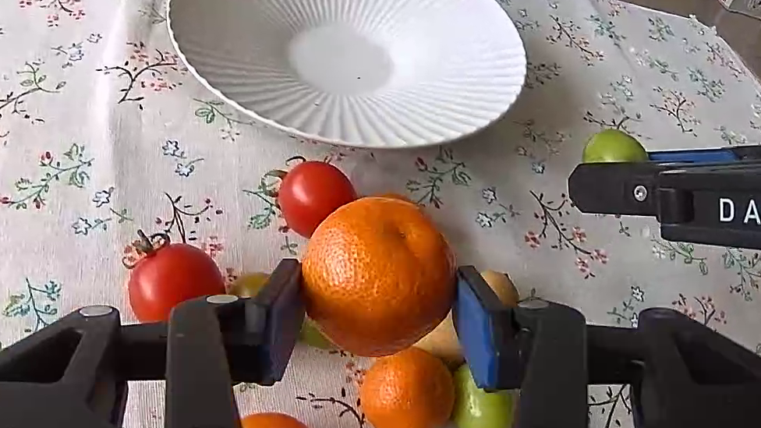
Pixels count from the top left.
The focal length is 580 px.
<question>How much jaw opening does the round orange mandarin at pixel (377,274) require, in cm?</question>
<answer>Something like 3.7 cm.</answer>
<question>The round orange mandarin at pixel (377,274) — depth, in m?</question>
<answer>Roughly 0.130 m.</answer>
